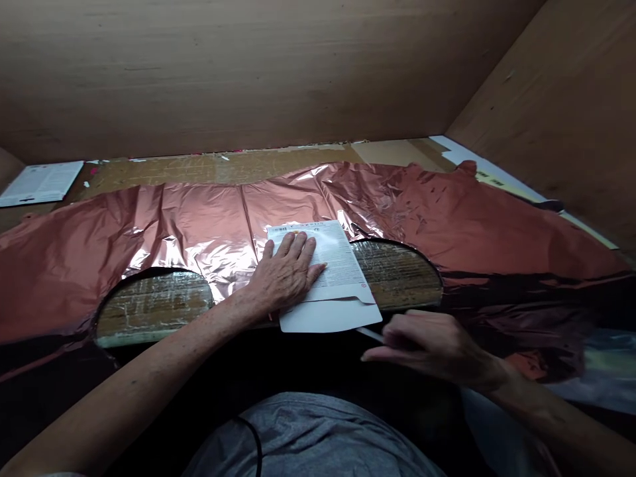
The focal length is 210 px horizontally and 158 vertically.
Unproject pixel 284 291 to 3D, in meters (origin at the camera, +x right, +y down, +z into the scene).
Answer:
(-0.045, 0.090, 0.264)

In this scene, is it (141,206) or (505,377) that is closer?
(505,377)

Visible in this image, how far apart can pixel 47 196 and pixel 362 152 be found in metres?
0.765

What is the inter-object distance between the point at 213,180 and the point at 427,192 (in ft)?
1.568

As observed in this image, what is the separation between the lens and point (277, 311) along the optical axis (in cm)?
28.1

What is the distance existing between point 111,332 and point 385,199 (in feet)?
1.800

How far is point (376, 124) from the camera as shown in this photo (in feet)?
2.009

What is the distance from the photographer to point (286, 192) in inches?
17.80

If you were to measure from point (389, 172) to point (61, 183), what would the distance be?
763mm

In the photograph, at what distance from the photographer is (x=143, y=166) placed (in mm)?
472

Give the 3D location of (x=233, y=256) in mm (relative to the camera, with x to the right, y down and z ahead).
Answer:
(-142, 40, 330)

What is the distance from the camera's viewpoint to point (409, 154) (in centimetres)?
61.7

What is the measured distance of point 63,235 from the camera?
0.316 meters

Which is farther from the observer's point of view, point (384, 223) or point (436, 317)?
point (384, 223)

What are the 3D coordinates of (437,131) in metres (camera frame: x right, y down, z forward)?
(0.344, -0.416, 0.690)

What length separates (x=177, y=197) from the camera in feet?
1.325

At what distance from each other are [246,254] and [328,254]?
135 millimetres

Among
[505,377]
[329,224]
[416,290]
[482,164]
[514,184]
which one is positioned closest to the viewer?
[505,377]

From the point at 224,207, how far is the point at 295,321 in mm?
310

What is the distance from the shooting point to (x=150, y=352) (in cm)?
18.4

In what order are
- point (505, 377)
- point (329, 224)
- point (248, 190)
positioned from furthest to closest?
point (248, 190) → point (329, 224) → point (505, 377)

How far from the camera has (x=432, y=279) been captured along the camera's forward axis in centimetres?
36.2
